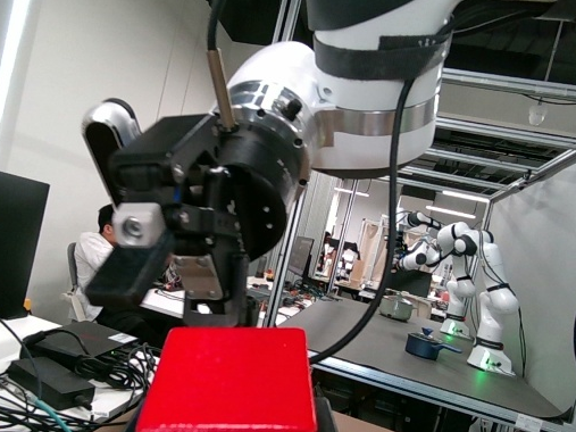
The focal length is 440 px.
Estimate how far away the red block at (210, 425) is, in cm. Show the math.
Real span ≈ 4.8 cm
Opposite edges: (138, 425), (316, 425)
Span in the image = 316 - 138 = 178 px
Depth = focal length * real span / span in the image = 440 * 4.8 / 178 = 11.9 cm
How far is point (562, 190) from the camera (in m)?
2.294
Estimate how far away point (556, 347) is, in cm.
189.7
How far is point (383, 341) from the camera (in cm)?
236.9
